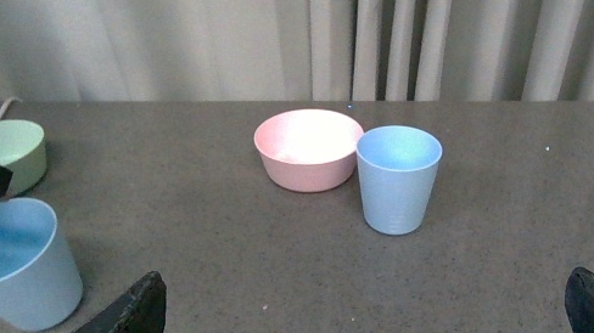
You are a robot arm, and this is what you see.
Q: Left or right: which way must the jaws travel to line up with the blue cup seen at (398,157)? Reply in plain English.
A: Compared with the jaws, the blue cup seen at (398,157) is off to the right.
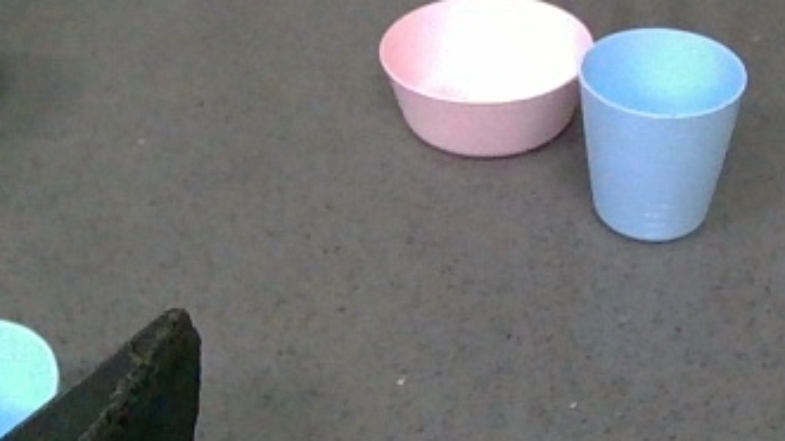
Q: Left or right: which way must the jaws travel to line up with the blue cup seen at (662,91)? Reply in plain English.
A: Compared with the jaws, the blue cup seen at (662,91) is off to the right.
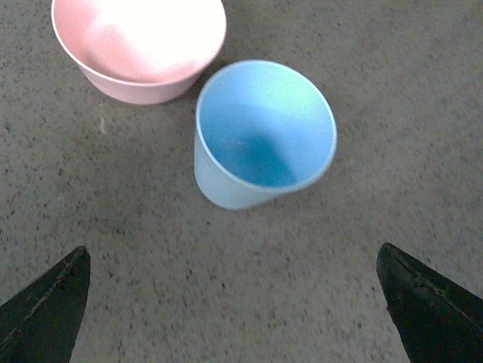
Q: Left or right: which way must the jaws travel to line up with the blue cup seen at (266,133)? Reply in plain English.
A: Compared with the jaws, the blue cup seen at (266,133) is off to the right.
